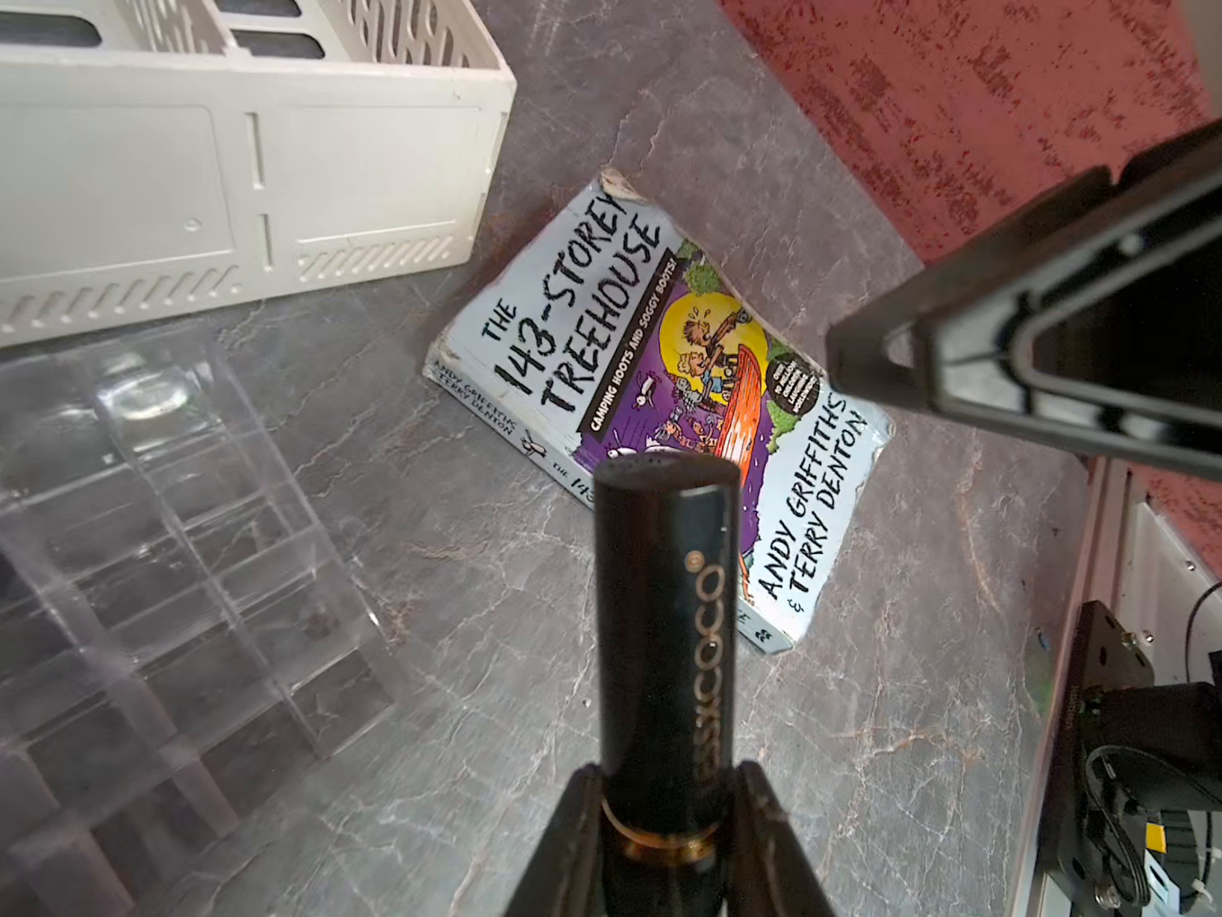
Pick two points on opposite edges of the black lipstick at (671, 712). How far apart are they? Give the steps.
True size ≈ 1.8 cm
Edge pixels: (601, 712), (732, 712)
Size in pixels = 732 - 601 = 131 px
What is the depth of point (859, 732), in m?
0.27
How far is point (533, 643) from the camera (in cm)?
21.3
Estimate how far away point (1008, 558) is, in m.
0.39
